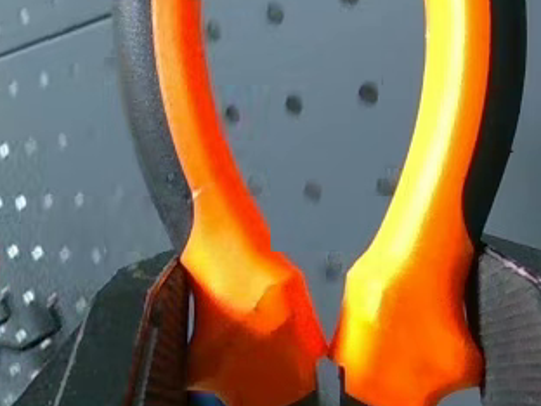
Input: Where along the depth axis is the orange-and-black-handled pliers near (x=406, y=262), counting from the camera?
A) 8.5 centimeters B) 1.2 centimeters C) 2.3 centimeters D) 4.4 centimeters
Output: A)
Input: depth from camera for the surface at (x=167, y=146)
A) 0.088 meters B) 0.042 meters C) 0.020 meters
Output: A)
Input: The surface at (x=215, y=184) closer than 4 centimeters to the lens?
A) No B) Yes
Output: A)
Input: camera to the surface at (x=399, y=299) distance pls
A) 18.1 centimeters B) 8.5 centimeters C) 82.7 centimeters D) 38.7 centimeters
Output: B)
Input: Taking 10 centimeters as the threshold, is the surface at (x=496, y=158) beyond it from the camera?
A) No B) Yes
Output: A)
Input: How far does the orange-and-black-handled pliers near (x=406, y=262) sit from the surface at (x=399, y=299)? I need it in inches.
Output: 0.2 inches
